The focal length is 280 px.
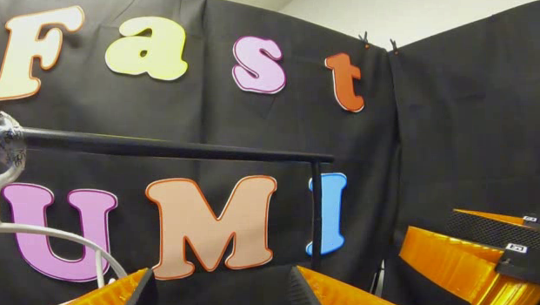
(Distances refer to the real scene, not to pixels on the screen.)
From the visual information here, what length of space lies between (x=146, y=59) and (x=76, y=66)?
18.4 centimetres

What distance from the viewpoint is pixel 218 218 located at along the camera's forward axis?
63.7 centimetres

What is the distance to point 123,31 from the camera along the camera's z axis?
0.599 meters

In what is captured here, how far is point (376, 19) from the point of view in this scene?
122.2 cm

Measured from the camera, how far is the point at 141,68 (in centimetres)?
60.2

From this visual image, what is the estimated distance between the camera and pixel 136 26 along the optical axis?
62.0 centimetres

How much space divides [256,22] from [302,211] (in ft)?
2.330

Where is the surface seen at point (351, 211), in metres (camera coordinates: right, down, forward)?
(0.250, 0.198, 0.797)

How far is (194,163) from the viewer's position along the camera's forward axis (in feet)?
2.093

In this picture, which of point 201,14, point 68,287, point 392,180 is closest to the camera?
point 68,287

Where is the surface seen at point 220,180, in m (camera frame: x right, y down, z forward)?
(-0.119, 0.078, 0.662)

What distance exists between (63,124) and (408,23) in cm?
143.4

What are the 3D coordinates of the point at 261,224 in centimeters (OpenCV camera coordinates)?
(-1.8, 20.9, 69.3)

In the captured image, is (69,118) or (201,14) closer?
(69,118)

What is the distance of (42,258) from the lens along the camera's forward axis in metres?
0.443

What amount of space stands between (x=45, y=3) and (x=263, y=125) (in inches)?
31.22

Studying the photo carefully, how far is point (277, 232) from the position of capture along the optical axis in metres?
0.730

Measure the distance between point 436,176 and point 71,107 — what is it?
1.097 metres

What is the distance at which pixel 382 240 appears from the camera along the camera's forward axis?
0.851 m

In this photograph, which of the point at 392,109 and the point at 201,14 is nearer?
the point at 201,14

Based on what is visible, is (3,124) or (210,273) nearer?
(3,124)

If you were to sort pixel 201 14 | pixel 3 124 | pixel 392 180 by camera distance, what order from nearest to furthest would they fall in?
pixel 3 124 < pixel 201 14 < pixel 392 180

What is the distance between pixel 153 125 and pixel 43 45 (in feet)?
1.301
